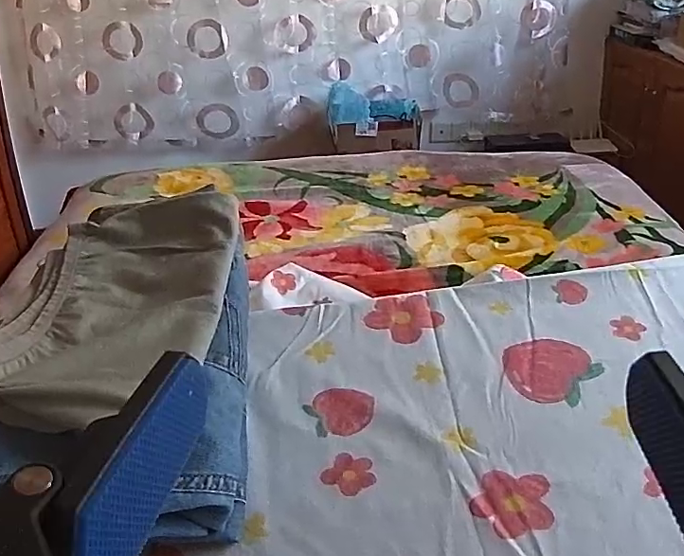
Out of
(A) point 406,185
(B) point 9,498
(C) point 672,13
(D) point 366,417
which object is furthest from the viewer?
(C) point 672,13

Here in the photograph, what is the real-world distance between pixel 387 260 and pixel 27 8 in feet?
5.221

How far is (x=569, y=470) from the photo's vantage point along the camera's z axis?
346mm

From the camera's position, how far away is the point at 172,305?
1.140 feet

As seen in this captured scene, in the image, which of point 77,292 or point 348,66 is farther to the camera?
point 348,66

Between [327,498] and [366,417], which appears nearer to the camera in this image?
[327,498]

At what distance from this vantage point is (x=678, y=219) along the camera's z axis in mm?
1661

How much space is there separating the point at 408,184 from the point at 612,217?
1.542ft

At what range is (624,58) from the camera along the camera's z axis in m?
1.794

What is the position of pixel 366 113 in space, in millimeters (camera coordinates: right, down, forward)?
(75, -547, 1898)

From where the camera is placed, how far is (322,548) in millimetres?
316

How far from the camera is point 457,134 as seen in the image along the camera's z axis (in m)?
2.036

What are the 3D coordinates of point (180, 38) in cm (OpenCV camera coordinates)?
(-55.9, -77.8, 178.7)

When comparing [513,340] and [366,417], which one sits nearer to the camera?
[366,417]

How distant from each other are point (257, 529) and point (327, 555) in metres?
0.044

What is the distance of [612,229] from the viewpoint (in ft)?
3.667

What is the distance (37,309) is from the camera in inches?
13.35

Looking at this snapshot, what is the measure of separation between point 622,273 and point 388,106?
152.0cm

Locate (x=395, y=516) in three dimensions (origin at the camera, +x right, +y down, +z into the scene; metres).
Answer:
(0.029, 0.145, 0.333)

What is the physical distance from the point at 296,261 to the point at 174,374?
3.143 feet

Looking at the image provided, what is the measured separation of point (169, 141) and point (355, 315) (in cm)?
166.7

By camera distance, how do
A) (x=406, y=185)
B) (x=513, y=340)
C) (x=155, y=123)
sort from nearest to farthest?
(x=513, y=340) → (x=406, y=185) → (x=155, y=123)

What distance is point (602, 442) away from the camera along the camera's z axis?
360 millimetres
